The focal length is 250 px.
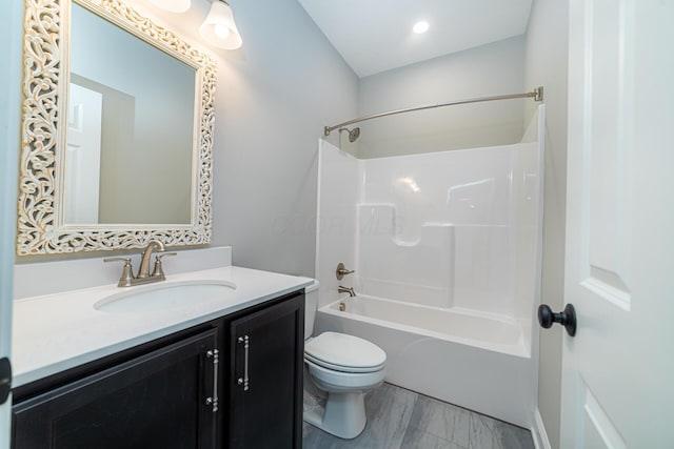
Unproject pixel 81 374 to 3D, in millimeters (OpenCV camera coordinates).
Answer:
(-516, 304, 511)

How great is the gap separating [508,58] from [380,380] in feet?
8.83

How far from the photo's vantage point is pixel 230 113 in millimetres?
1378

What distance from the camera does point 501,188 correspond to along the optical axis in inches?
82.7

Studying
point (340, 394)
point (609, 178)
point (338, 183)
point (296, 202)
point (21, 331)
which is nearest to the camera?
point (609, 178)

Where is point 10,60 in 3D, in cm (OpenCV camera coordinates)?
(-38, -19, 29)

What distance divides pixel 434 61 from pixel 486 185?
1.30 meters

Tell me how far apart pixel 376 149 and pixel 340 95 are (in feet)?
2.15

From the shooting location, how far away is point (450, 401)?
1.62 m

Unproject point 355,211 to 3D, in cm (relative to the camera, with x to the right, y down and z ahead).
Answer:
(19, -13, 265)

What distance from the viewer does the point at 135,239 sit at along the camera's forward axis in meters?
1.01

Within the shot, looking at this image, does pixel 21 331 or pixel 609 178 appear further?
pixel 21 331

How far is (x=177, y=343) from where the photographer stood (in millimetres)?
660

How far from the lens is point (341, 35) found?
6.97 ft

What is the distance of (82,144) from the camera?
2.90 ft

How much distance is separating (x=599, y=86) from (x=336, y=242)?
1970 mm

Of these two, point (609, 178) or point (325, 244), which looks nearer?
point (609, 178)

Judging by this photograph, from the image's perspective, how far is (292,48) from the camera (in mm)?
1790

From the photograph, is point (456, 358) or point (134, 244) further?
point (456, 358)

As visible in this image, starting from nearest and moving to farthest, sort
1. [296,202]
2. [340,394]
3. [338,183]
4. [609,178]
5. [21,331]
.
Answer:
[609,178]
[21,331]
[340,394]
[296,202]
[338,183]

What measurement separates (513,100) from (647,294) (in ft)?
7.86

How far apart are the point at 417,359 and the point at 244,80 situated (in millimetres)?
2061

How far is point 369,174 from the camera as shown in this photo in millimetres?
2674
